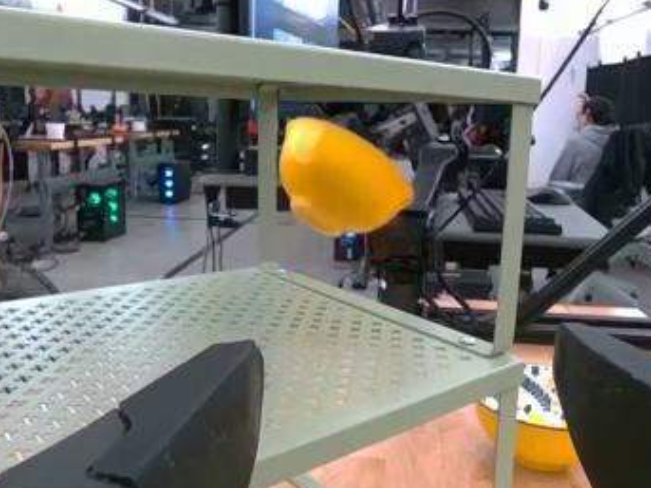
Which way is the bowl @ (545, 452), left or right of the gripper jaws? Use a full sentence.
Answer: To reach the bowl @ (545, 452), the hand has to go right.
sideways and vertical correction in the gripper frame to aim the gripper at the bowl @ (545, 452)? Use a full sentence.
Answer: Move the gripper 138 mm to the right and 252 mm down.
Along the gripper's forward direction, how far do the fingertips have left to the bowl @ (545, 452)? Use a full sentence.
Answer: Depth-wise, along the approach, the bowl @ (545, 452) lies in front of the fingers by 283 mm.
